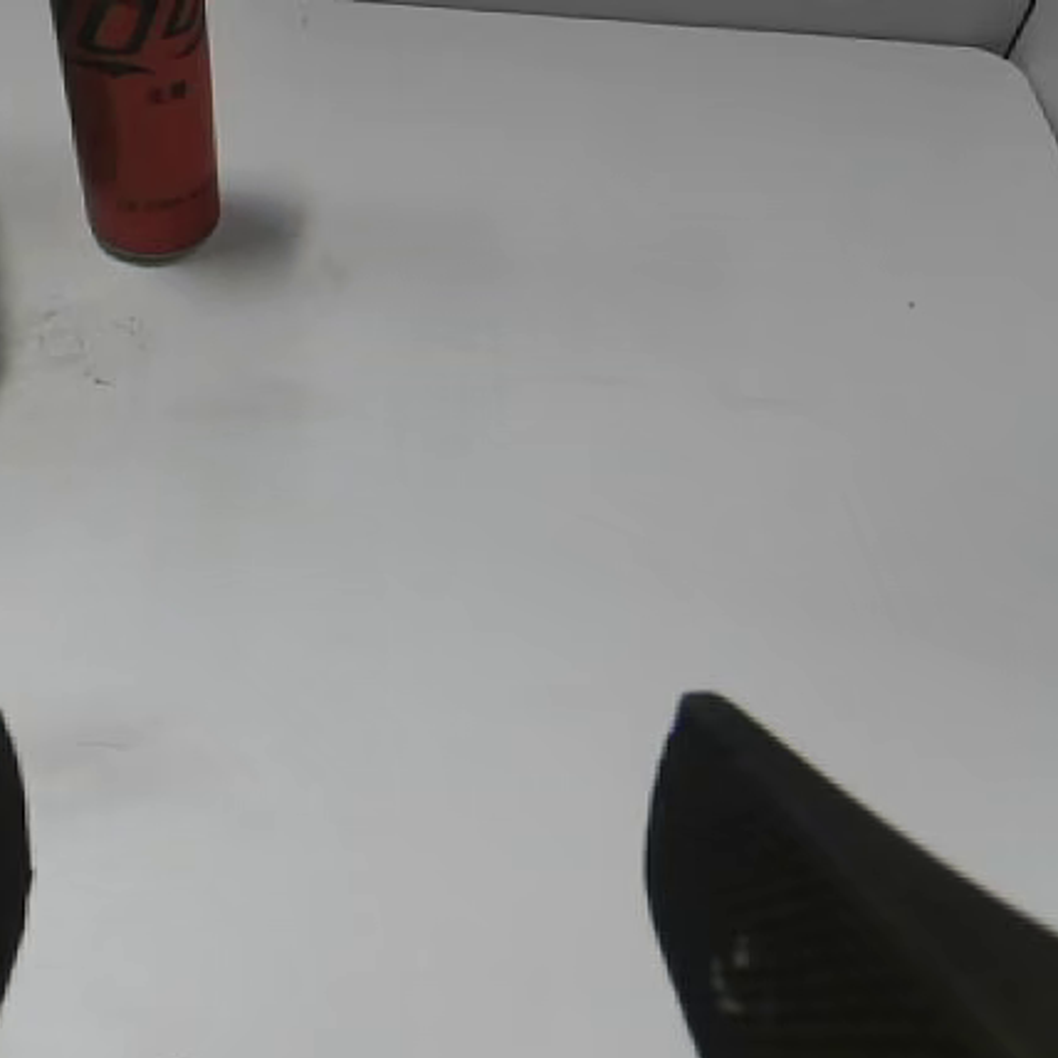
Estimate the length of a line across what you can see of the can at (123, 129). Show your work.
Real span ≈ 5.9 cm
Edge pixels: (72, 135), (214, 121)
Apparent span = √((214 - 72)² + (135 - 121)²) = 143 px
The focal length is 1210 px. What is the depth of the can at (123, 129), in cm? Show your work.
Depth = focal length × real span / apparent span = 1210 × 5.9 / 143 = 49.9 cm
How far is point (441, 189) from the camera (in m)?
0.560
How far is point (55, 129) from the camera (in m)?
0.598
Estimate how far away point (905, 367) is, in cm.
47.2
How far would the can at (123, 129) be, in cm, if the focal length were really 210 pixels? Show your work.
Depth = focal length × real span / apparent span = 210 × 5.9 / 143 = 8.7 cm
